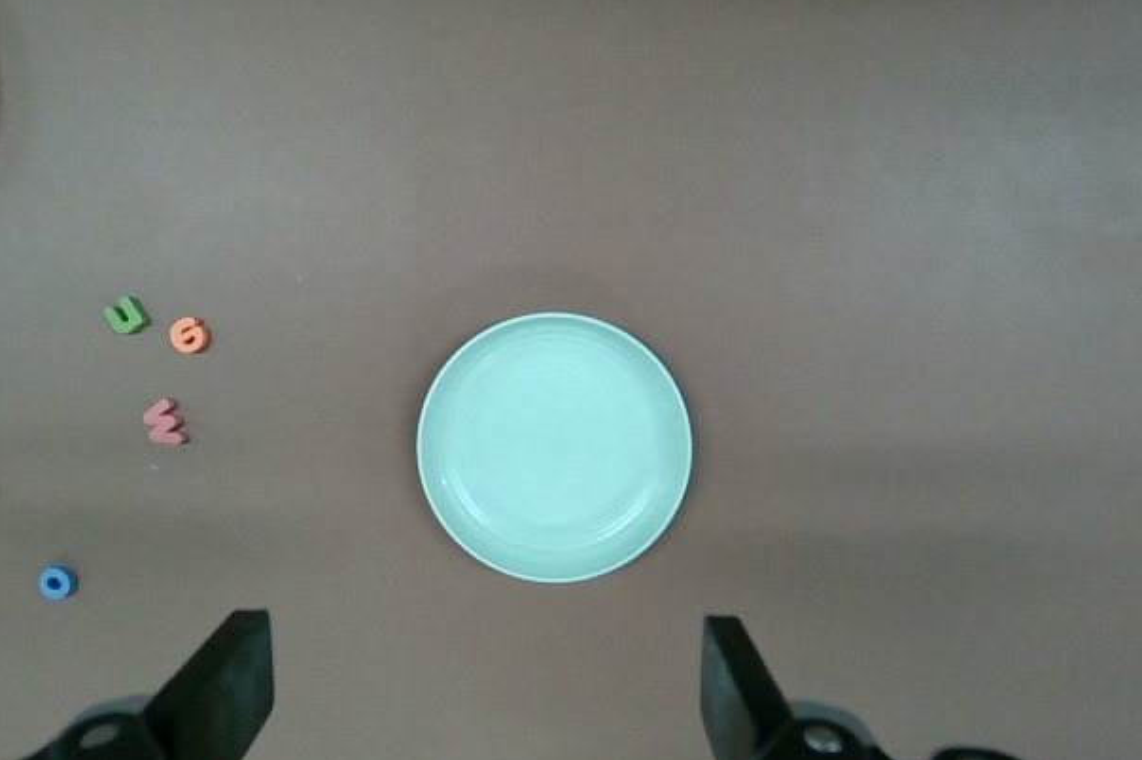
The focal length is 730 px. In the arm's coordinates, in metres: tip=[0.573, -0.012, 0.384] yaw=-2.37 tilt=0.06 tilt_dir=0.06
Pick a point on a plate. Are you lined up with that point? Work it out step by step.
Plate: pixel (556, 433)
Where the gripper would land: (545, 406)
Error right in the picture: about 0.007 m
Error up in the picture: about -0.021 m
Picture right, in the arm's axes = (cos(yaw), sin(yaw)) = (cos(-2.37), sin(-2.37)) = (-0.717, -0.697)
Picture up, in the arm's axes = (-sin(yaw), cos(yaw)) = (0.697, -0.717)
Move = error right * picture right + error up * picture up = 0.007 * (-0.717, -0.697) + (-0.021) * (0.697, -0.717) = (-0.020, 0.010) m
Target = tip + move = (0.573, -0.012) + (-0.020, 0.010) = (0.553, -0.002) m
Length of the move = sqrt((-0.020)^2 + 0.010^2) = 0.022 m
Lined up (within 0.02 m)? 0.022 >= 0.02, so no
